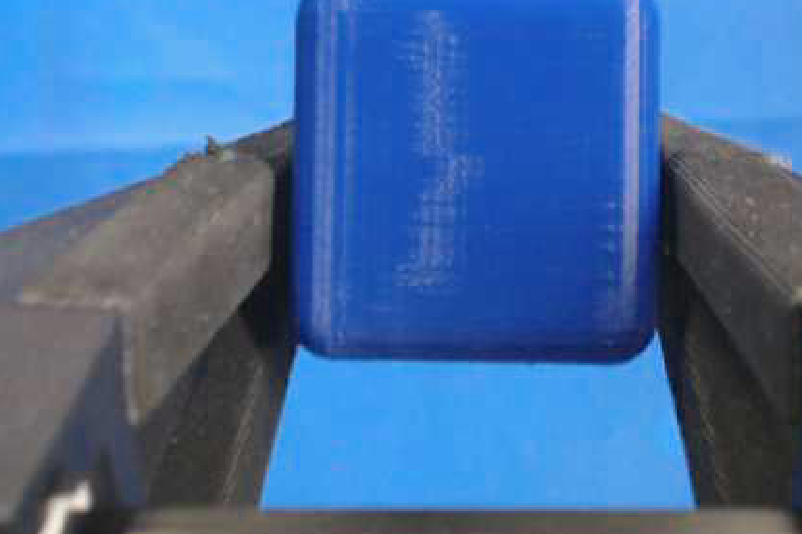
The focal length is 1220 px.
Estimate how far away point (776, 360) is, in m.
0.101
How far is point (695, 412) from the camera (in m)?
0.131
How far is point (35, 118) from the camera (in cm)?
35.0
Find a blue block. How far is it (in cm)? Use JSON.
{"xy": [476, 169], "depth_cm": 12.8}
